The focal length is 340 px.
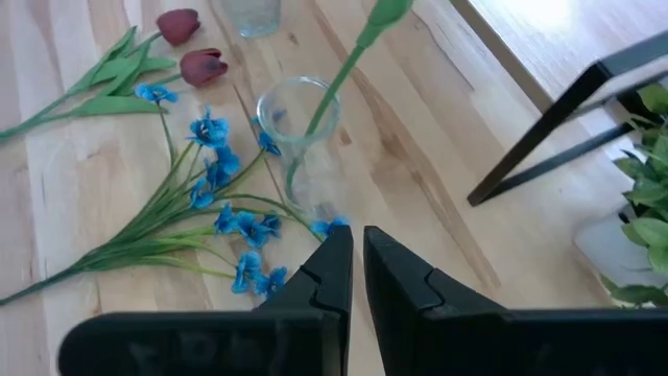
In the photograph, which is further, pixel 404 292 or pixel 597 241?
pixel 597 241

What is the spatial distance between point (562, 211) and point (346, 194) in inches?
7.77

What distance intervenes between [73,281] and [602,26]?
1.430ft

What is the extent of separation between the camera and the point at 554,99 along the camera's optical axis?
0.594 ft

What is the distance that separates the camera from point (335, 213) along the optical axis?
312 mm

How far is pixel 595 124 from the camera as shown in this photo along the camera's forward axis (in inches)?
13.33

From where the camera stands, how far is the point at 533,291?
28.1cm

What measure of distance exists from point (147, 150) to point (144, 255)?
11.0cm

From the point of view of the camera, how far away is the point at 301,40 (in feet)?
1.283

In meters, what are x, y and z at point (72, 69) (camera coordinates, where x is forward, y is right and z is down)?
(0.384, -0.297, -0.132)

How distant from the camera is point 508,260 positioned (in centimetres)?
29.1

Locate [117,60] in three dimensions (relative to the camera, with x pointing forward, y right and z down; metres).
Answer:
(0.377, -0.241, -0.140)

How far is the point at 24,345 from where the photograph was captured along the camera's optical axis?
0.275 m

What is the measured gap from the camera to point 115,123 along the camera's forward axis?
13.94 inches

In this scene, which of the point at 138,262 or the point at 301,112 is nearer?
the point at 301,112

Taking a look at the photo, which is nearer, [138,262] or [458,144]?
[138,262]

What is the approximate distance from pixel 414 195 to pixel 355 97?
0.123m

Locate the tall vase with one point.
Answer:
[297, 136]
